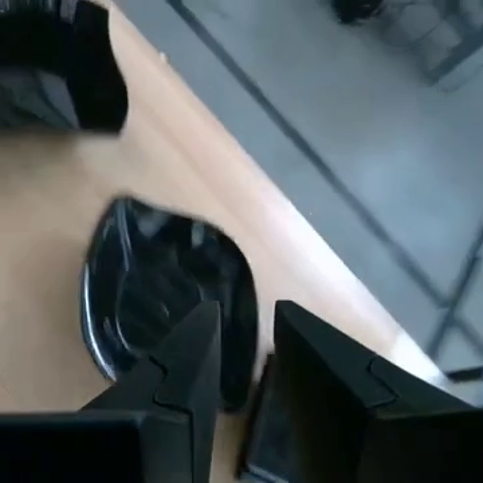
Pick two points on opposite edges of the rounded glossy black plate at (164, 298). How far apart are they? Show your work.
True size: about 8.3 cm
Edge pixels: (81, 278), (255, 323)
Size in pixels = sqrt((255 - 81)^2 + (323 - 278)^2) = 180 px
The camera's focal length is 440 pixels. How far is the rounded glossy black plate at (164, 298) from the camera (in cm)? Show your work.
Depth = focal length * true size / size in pixels = 440 * 8.3 / 180 = 20.3 cm
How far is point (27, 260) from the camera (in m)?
0.20
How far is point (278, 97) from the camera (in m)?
1.90
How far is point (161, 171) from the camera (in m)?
0.25
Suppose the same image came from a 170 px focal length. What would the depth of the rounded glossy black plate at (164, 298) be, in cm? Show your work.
Depth = focal length * true size / size in pixels = 170 * 8.3 / 180 = 7.8 cm
